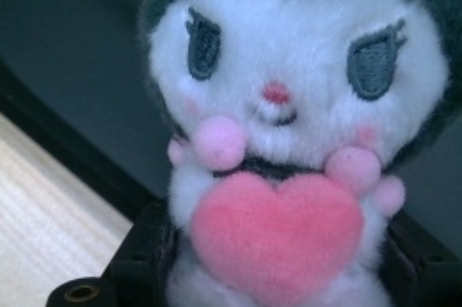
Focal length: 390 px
i wonder if the pink heart at pixel (276, 235) is wider than 4 centimeters -> No
Tell me the distance from the camera to the pink heart at pixel (276, 235). Report lengths in centimetres. Digits only. -> 6.0
Where along the depth axis is the plush toy, counting from the camera (centimetres)? Digits only. -> 5.8
